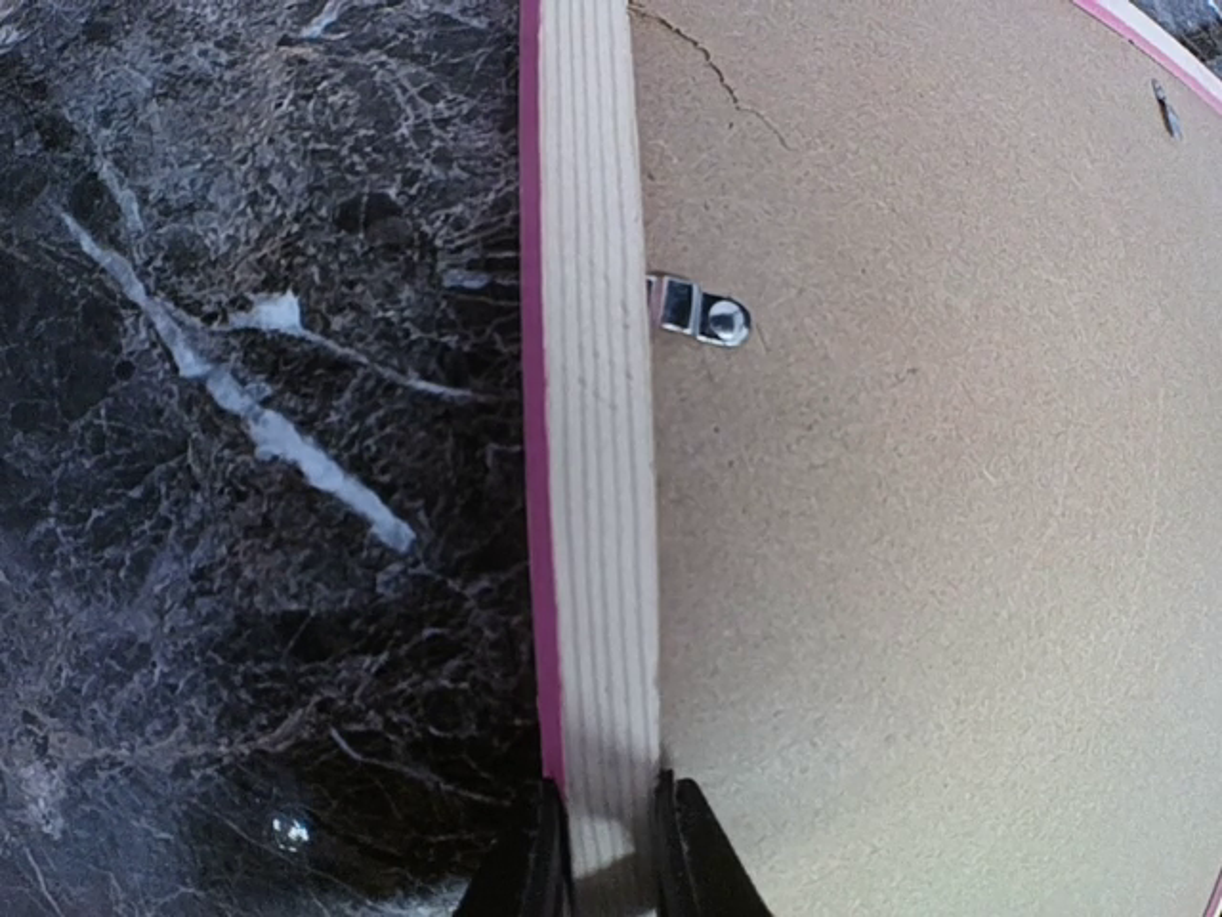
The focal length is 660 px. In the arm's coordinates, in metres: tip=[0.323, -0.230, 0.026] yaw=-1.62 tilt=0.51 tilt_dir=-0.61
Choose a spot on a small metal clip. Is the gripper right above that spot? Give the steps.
Small metal clip: at (680, 306)
Going straight down, the gripper lands at: (593, 782)
Offset right in the image ≈ 0.014 m
Offset up in the image ≈ 0.079 m
Image right, in the arm's axes = (cos(yaw), sin(yaw)) = (cos(-1.62), sin(-1.62)) = (-0.049, -0.999)
Image up, in the arm's axes = (-sin(yaw), cos(yaw)) = (0.999, -0.049)
Move = offset right × image right + offset up × image up = 0.014 × (-0.049, -0.999) + 0.079 × (0.999, -0.049) = (0.078, -0.018) m
Goal = tip + move = (0.323, -0.230) + (0.078, -0.018) = (0.401, -0.248) m
Distance to move = √(0.078² + (-0.018)²) = 0.080 m
Lined up (within 0.02 m)? 0.080 ≥ 0.02, so no
